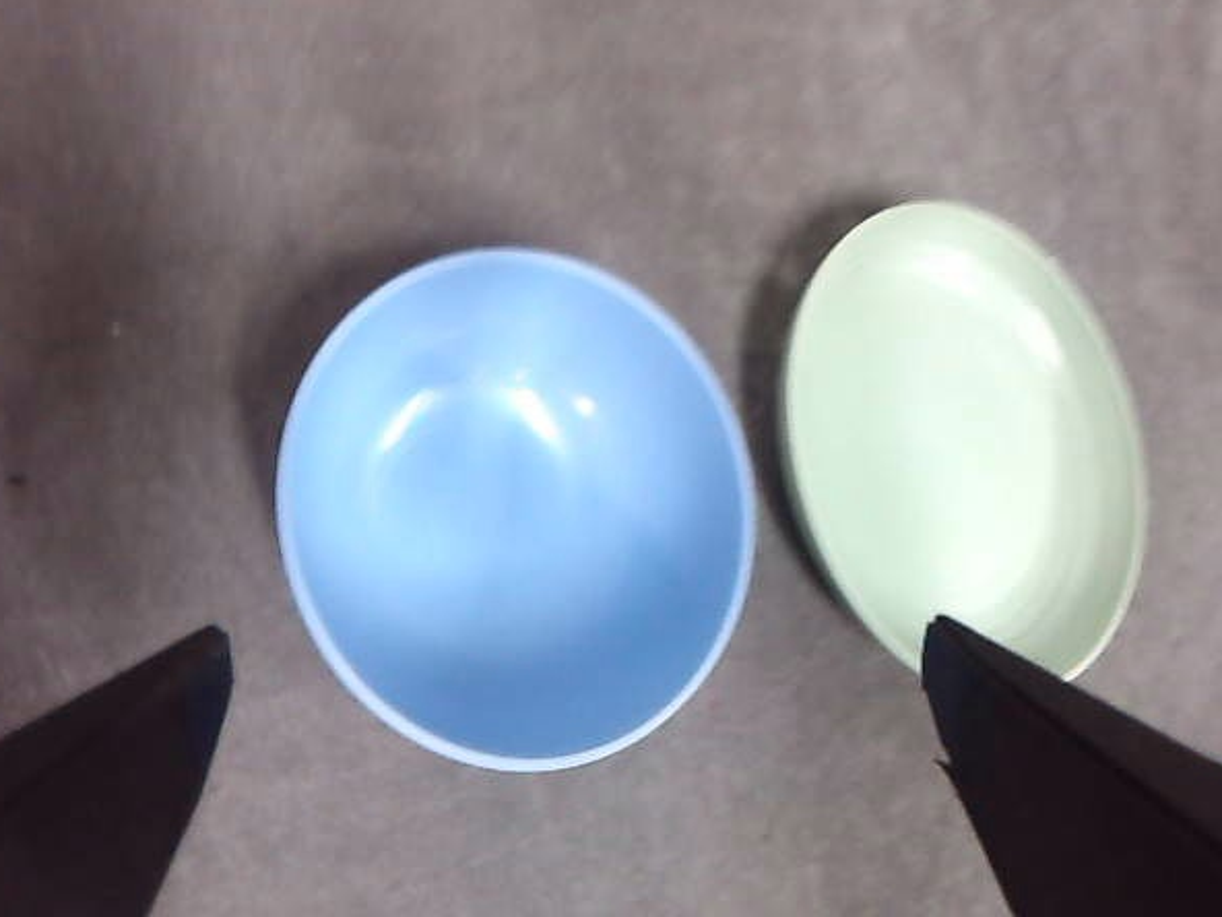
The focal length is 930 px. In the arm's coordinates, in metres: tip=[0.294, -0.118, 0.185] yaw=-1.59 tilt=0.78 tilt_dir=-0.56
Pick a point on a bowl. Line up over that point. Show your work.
Bowl: pixel (515, 507)
Where the gripper would land: (369, 672)
Gap right in the picture ≈ 0.054 m
Gap up in the picture ≈ 0.052 m
Picture right, in the arm's axes = (cos(yaw), sin(yaw)) = (cos(-1.59), sin(-1.59)) = (-0.019, -1.000)
Picture up, in the arm's axes = (-sin(yaw), cos(yaw)) = (1.000, -0.019)
Move = gap right × picture right + gap up × picture up = 0.054 × (-0.019, -1.000) + 0.052 × (1.000, -0.019) = (0.051, -0.055) m
New position = tip + move = (0.294, -0.118) + (0.051, -0.055) = (0.345, -0.173) m
Length of the move = √(0.051² + (-0.055)²) = 0.075 m
Already lined up (within 0.02 m)? 0.075 ≥ 0.02, so no
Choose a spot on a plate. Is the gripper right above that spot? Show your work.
Plate: pixel (962, 432)
Where the gripper would land: (369, 672)
Gap right in the picture ≈ 0.256 m
Gap up in the picture ≈ 0.101 m
Picture right, in the arm's axes = (cos(yaw), sin(yaw)) = (cos(-1.59), sin(-1.59)) = (-0.019, -1.000)
Picture up, in the arm's axes = (-sin(yaw), cos(yaw)) = (1.000, -0.019)
Move = gap right × picture right + gap up × picture up = 0.256 × (-0.019, -1.000) + 0.101 × (1.000, -0.019) = (0.096, -0.258) m
New position = tip + move = (0.294, -0.118) + (0.096, -0.258) = (0.390, -0.376) m
Length of the move = √(0.096² + (-0.258)²) = 0.275 m
Lined up (within 0.02 m)? 0.275 ≥ 0.02, so no
